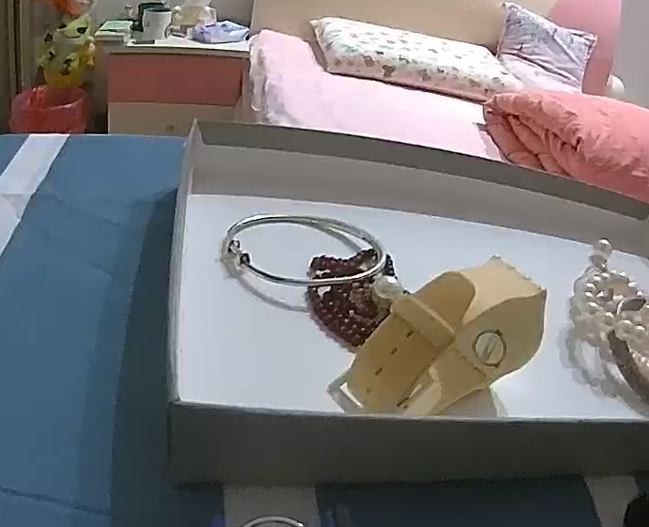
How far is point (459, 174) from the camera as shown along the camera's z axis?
13.34 inches

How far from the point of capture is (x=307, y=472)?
0.16 metres

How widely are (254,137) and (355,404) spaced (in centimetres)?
18.1

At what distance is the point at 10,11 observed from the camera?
1733mm

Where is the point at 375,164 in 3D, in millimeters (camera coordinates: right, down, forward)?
(29, -57, 326)

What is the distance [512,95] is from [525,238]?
125.7cm

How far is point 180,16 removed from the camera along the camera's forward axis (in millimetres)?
1835

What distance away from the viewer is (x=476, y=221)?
1.115 feet

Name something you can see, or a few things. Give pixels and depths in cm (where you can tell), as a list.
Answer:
- pink bed (378,105): 151.2 cm
- grey tray (463,443): 15.9 cm
- silver bangle (303,250)
- yellow watch (450,345)
- metal cuff (646,350): 24.4 cm

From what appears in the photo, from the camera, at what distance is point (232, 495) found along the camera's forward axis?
0.507ft

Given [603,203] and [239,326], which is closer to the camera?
[239,326]

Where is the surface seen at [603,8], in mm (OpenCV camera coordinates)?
(1163, -1122, 2061)

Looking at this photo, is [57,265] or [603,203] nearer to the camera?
[57,265]

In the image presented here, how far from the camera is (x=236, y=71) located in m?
1.79

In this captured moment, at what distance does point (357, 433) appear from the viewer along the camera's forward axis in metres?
0.15

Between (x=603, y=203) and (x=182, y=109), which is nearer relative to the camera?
(x=603, y=203)

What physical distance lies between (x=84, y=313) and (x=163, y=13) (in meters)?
1.85

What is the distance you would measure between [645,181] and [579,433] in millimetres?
1158
